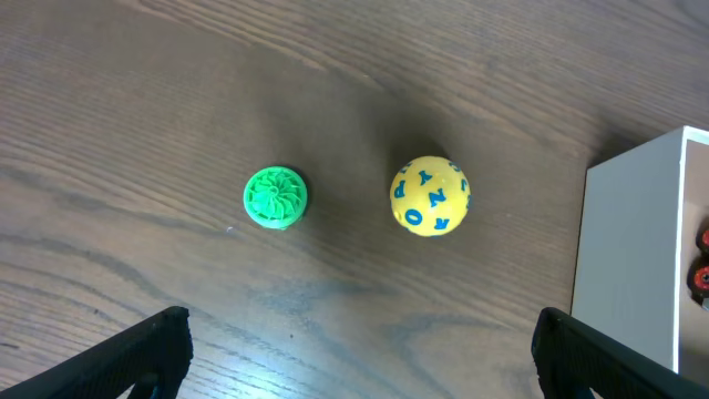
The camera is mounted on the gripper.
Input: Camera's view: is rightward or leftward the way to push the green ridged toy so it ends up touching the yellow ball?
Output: rightward
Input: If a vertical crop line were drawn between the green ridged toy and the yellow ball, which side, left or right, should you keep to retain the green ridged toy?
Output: left
